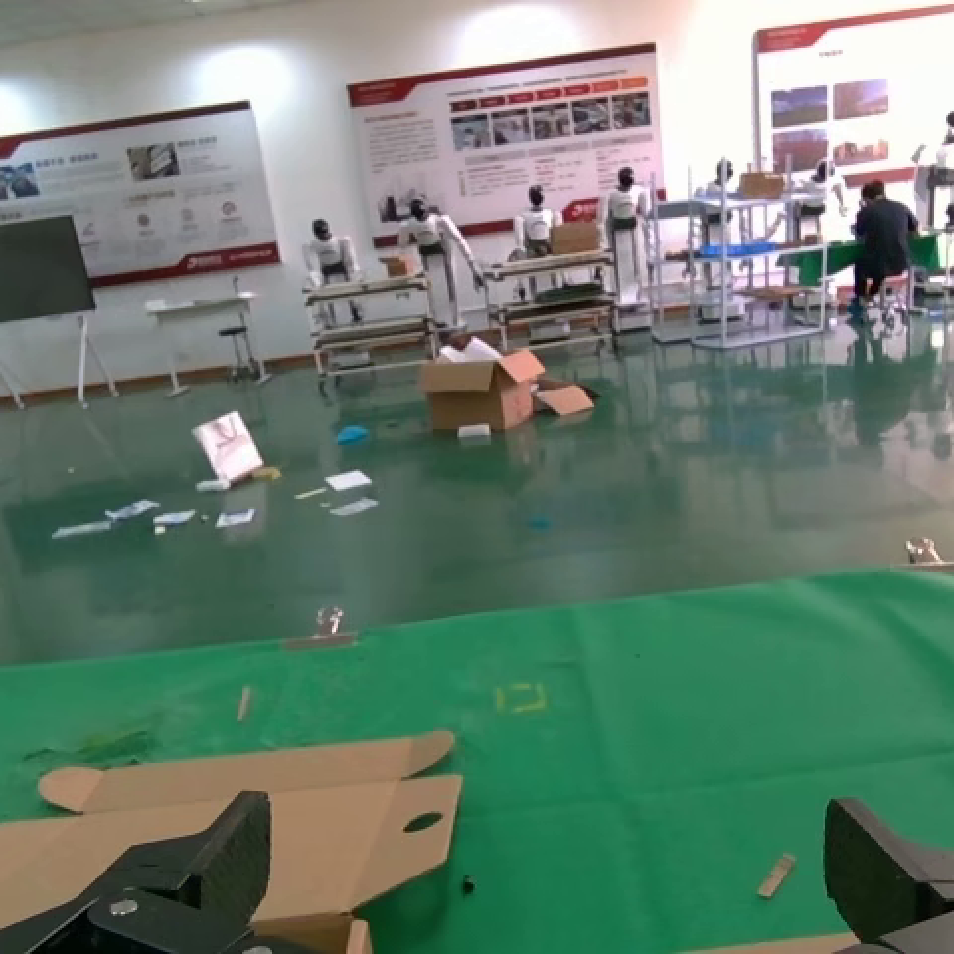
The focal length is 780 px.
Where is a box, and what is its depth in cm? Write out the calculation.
Location: (468, 392)
Opposite edges: (428, 400), (528, 388)
Size in pixels = √((528 - 428)² + (400 - 388)²) = 101 px
True size ≈ 57.7 cm
Depth = focal length × true size / size in pixels = 780 × 57.7 / 101 = 445.6 cm
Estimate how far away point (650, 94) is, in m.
6.830
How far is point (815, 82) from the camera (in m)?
6.611
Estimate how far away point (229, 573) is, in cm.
307.5
